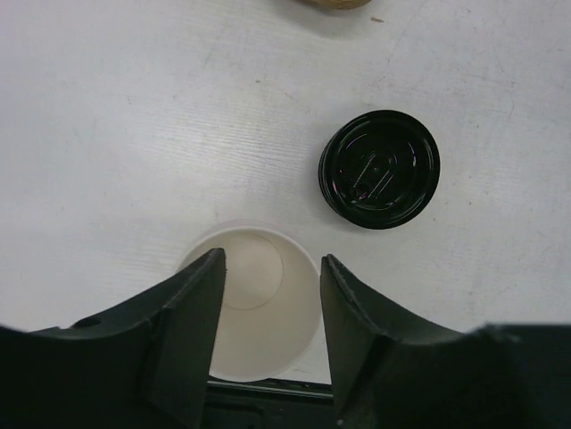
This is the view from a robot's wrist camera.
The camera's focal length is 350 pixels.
1. Would the black lid at pixel (379,164) turn out too wide for fingers spreading to 0.2 metres? Format: JSON
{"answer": false}
2. Which side of the image should the black lid at pixel (379,164) move toward to become horizontally centred? Format: JSON
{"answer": "left"}
3. Relative to the lidless tan paper cup at pixel (248,350), tell me if the black lid at pixel (379,164) is right or left in the image. Format: JSON
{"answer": "right"}
4. Which way in the image, up or down, should the robot move the lidless tan paper cup at pixel (248,350) to put it at the black lid at pixel (379,164)? Format: JSON
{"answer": "up"}
